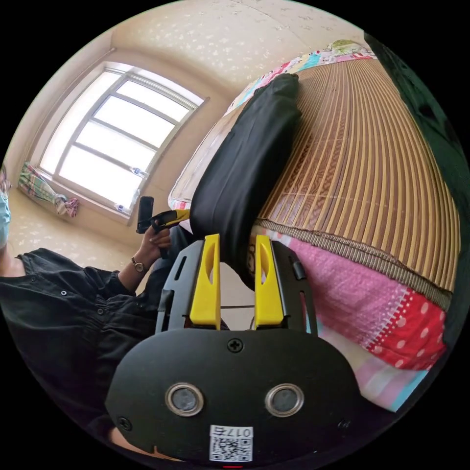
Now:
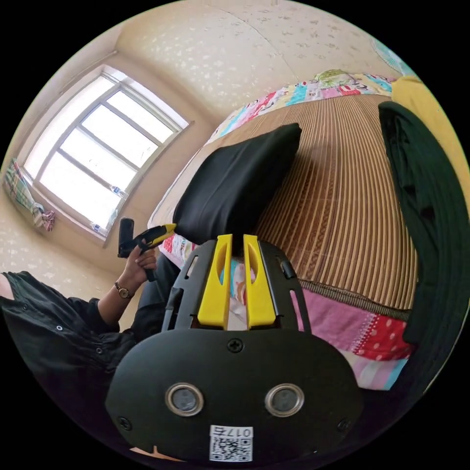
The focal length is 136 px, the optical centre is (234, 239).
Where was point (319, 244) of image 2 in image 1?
[327, 185]
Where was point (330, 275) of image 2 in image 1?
[340, 222]
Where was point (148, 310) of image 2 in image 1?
[155, 276]
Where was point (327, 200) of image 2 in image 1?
[337, 141]
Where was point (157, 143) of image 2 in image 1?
[174, 122]
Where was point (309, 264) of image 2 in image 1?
[312, 209]
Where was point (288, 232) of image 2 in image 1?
[290, 177]
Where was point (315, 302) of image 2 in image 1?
[318, 261]
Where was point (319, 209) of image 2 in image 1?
[327, 149]
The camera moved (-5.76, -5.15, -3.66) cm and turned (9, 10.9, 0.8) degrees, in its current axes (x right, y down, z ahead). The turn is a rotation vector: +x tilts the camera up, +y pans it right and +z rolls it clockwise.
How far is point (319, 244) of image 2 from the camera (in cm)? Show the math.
In image 1: (327, 185)
Lens distortion: too large to triangulate
Depth by eye ≈ 20.1 cm
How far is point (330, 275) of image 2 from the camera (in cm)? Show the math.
In image 1: (340, 222)
Lens distortion: too large to triangulate
Depth by eye ≈ 16.7 cm
